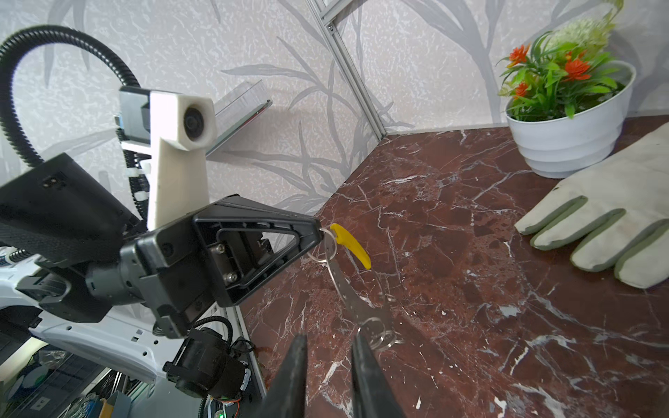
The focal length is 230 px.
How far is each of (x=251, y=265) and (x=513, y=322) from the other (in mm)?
322

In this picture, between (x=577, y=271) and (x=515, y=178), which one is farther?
(x=515, y=178)

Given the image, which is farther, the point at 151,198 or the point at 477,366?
the point at 477,366

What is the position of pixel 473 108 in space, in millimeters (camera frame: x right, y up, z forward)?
(371, 243, 593)

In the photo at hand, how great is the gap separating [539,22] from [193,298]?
64.0cm

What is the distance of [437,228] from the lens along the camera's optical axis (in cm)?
44.9

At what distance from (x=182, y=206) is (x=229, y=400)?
0.42 m

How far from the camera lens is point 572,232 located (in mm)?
297

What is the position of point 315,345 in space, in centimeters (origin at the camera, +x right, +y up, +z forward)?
(-1.9, -23.2, 43.2)

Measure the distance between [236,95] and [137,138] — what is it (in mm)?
511

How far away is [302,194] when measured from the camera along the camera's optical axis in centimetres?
81.0

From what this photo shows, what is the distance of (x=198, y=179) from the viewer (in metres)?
0.17

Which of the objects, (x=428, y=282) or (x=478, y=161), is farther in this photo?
(x=478, y=161)

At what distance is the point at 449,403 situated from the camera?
0.903 feet

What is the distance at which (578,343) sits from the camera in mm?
248

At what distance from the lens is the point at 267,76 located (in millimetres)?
683

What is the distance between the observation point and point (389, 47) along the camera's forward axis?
64.3 cm
